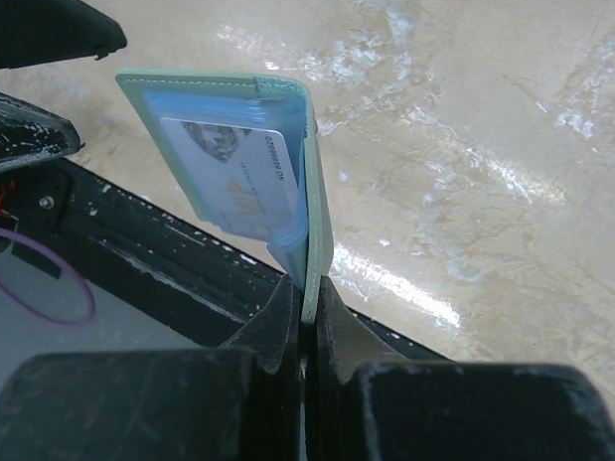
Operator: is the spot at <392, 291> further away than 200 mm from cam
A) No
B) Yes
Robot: B)
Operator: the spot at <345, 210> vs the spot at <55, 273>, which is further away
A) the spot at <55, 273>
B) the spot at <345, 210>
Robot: A)
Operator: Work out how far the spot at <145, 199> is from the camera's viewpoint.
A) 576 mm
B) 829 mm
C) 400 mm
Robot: C)
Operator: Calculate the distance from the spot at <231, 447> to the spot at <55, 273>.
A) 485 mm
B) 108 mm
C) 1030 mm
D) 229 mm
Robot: A)
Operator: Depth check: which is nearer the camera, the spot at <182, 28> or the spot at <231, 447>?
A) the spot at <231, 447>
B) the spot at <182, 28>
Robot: A)
